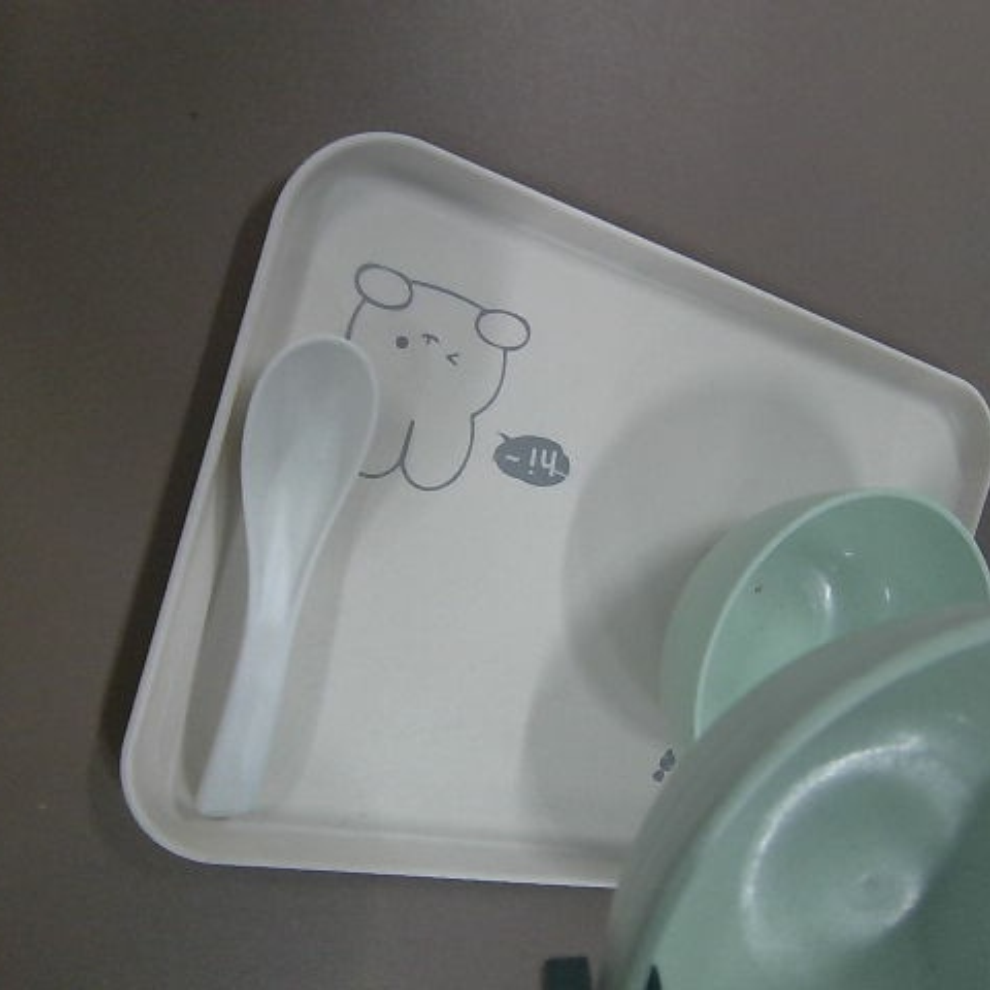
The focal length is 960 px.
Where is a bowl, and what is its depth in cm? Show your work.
Pixel: (817, 568)
Edge pixels: (663, 659), (955, 518)
Span in pixels = sqrt((955 - 663)^2 + (659 - 518)^2) = 324 px
True span ≈ 11.1 cm
Depth = focal length * true span / span in pixels = 960 * 11.1 / 324 = 32.9 cm
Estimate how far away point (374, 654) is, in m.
0.305
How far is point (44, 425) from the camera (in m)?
0.256
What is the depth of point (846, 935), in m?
0.202
